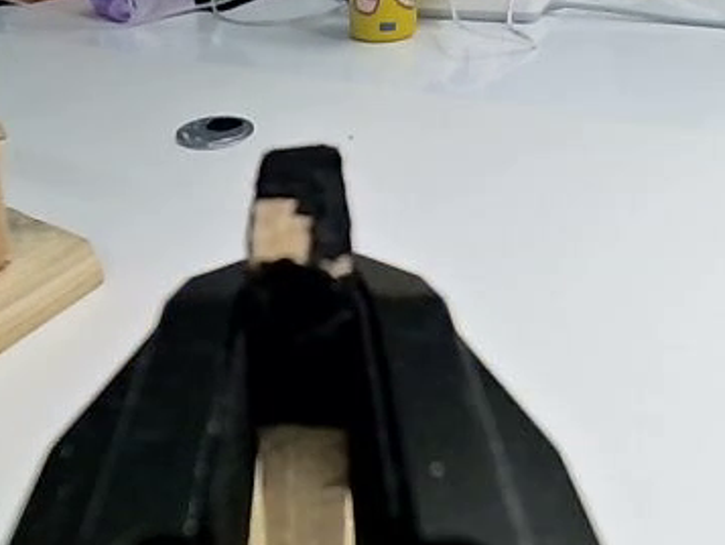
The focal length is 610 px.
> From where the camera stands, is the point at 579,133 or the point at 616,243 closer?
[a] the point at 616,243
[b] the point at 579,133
a
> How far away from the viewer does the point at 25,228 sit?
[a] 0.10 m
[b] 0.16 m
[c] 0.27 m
c
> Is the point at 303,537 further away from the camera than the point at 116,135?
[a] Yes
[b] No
b
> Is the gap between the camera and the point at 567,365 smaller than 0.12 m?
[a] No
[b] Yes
a
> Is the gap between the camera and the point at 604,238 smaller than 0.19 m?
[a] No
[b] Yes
a
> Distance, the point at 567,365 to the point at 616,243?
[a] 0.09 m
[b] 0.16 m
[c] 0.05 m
a
